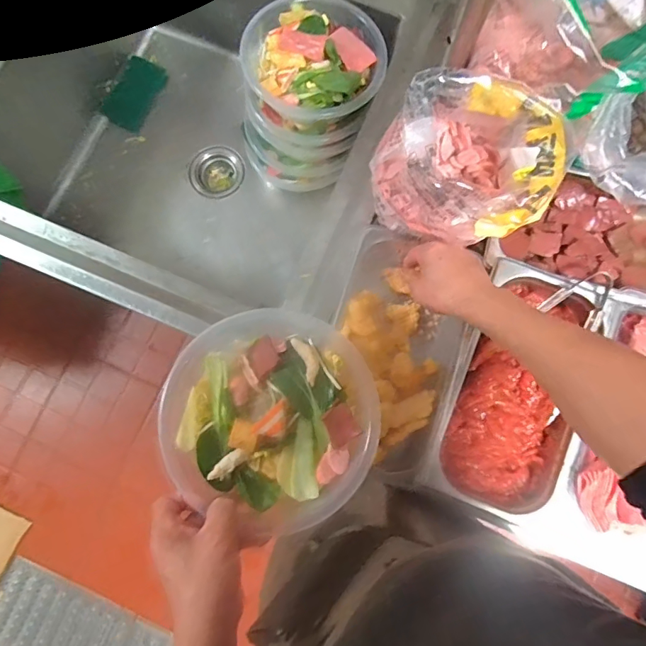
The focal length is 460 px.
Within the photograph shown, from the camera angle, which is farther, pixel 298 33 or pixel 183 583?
pixel 298 33

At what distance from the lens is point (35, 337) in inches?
55.58

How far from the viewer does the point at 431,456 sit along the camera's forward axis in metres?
0.58

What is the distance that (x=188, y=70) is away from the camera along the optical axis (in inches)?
39.54

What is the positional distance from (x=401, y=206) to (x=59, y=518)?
4.824 ft

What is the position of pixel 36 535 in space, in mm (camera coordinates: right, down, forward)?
(-858, 637, 1372)

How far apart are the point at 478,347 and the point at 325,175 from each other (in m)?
0.47

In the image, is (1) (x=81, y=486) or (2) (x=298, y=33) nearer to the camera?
(2) (x=298, y=33)

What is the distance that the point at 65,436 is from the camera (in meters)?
1.48

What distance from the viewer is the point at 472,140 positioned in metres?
0.62

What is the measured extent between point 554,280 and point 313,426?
379 mm

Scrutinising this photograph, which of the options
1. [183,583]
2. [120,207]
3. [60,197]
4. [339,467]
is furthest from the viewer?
[120,207]

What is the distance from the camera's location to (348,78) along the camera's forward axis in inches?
27.93

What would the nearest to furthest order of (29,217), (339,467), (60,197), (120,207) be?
(339,467), (29,217), (60,197), (120,207)

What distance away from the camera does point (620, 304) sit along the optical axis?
1.993 ft

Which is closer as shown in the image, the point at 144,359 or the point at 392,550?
the point at 392,550

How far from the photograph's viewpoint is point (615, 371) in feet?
1.24

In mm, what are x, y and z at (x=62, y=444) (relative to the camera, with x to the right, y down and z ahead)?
(-834, 389, 1467)

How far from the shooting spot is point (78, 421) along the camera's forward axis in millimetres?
1509

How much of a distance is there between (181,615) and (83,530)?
135.5 cm

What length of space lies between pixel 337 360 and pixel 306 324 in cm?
5.5

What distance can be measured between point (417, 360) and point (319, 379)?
7.99 inches

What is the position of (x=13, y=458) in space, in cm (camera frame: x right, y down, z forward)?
(-94.7, 41.5, 140.1)
